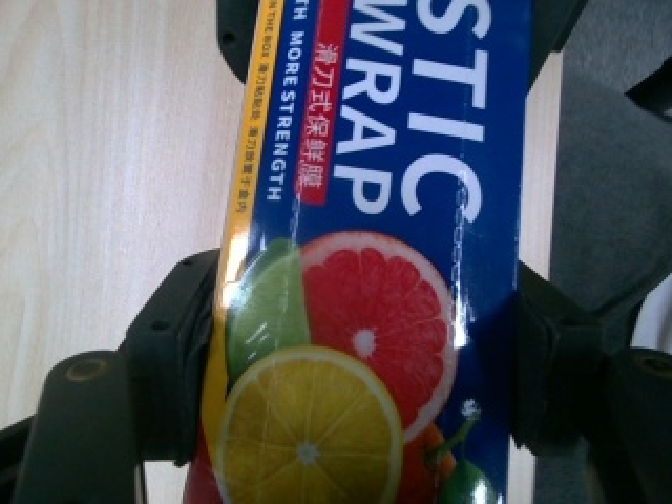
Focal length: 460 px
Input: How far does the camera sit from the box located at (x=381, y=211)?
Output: Maybe 0.076 meters.
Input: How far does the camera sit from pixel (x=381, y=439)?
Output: Maybe 0.075 meters.
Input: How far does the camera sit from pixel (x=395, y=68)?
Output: Maybe 0.079 meters.
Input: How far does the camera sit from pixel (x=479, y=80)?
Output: Maybe 0.081 meters.
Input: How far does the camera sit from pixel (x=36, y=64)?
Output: Maybe 0.181 meters.
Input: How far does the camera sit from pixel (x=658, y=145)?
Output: Maybe 0.341 meters.
